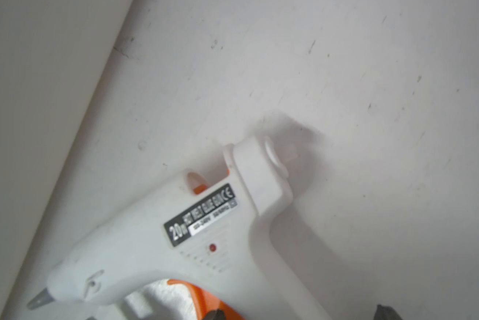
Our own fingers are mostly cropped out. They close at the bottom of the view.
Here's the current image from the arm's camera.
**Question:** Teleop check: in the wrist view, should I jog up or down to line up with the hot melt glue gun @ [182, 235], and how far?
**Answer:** 3.3cm up.

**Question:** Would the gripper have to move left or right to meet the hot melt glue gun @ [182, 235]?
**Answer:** Left.

